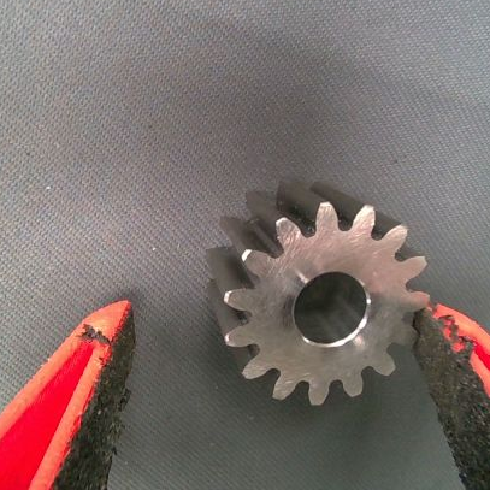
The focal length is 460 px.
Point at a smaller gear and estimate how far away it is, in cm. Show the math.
Location: (323, 300)
Edge pixels: (215, 248), (406, 344)
Span in the image = √((406 - 215)² + (344 - 248)²) = 214 px
Physical span ≈ 4.2 cm
Distance = focal length × physical span / span in the image = 460 × 4.2 / 214 = 9.0 cm
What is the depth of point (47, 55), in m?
0.095
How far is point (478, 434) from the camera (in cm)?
7.1
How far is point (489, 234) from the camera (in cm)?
12.7
